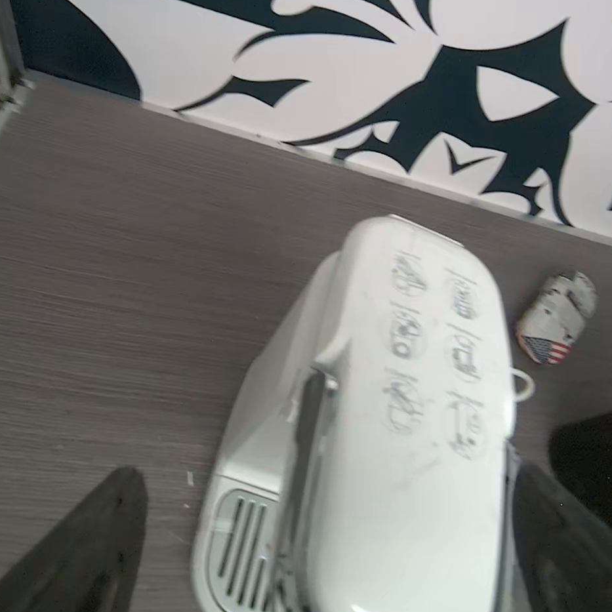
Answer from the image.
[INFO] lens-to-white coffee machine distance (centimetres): 17.4
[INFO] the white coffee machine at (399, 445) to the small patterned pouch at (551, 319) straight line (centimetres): 43.4
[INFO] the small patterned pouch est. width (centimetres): 6.9
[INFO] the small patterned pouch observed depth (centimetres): 53.0
